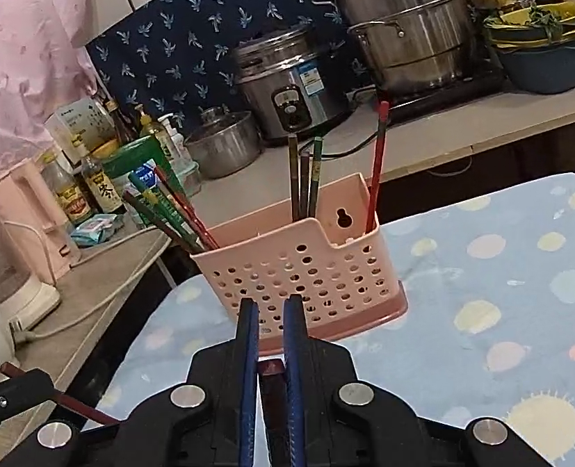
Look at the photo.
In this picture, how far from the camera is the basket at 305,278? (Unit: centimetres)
42.5 cm.
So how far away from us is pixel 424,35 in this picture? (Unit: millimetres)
758 mm.
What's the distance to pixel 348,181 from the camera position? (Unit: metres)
0.440 m.
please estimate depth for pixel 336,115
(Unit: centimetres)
101.2 cm.
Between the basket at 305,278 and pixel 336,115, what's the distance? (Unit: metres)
0.681 m.
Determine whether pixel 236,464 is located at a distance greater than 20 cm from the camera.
No.
